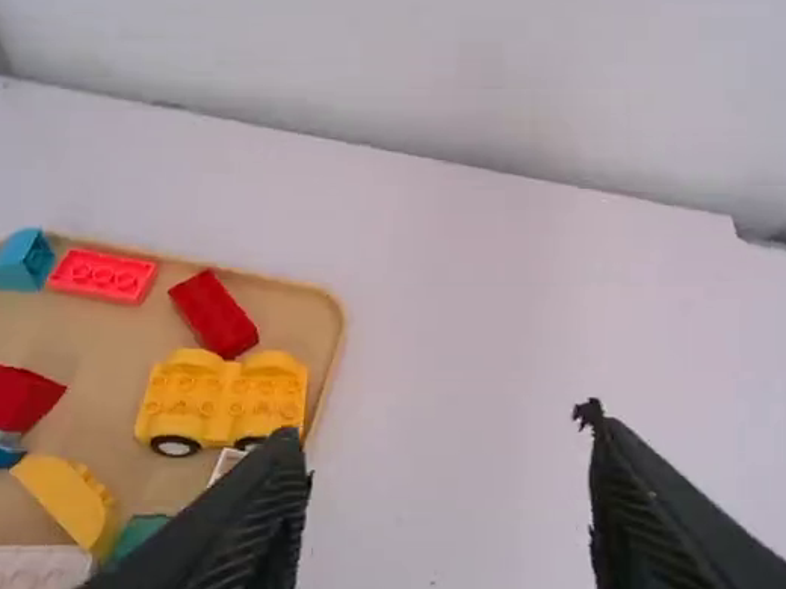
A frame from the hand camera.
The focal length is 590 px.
Which is closer to the tips of the gripper's fingers, the tray seen at (94, 346) or the yellow curved block seen at (64, 487)?
the yellow curved block
Horizontal position check: is the red studded block seen at (222, 325) right or left of the tray seen at (94, 346) in the image?
right
Which direction on screen, down or up, brings the yellow curved block seen at (64, 487) to the red studded block seen at (222, 325)?
up
